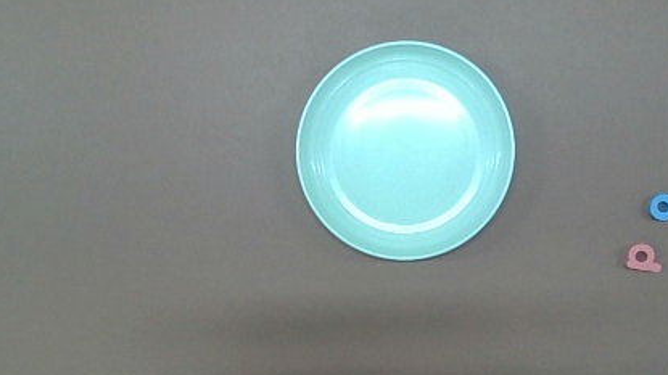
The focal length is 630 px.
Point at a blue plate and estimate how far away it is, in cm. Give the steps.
Position in the image: (406, 135)
Opposite edges: (296, 151), (514, 151)
Apparent span = 514 − 296 = 218 px
True span ≈ 19.6 cm
Distance from the camera = focal length × true span / apparent span = 630 × 19.6 / 218 = 56.6 cm
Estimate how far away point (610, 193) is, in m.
0.583
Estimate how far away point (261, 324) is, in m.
0.610
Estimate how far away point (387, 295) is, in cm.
60.2
